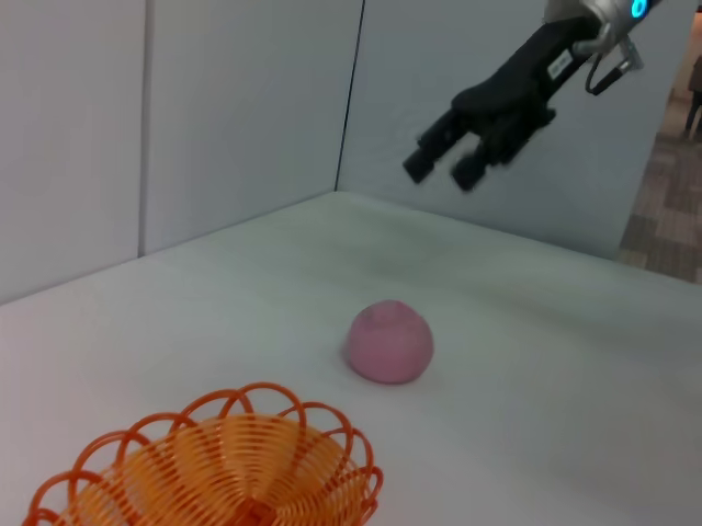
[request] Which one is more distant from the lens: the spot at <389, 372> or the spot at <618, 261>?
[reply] The spot at <618, 261>.
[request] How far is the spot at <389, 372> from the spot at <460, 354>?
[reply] 0.088 m.
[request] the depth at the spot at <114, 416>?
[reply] 0.399 m.
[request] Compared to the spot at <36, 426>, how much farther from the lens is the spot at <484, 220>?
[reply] 0.487 m.
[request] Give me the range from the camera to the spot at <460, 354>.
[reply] 0.528 m.
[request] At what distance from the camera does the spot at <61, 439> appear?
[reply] 0.374 m.
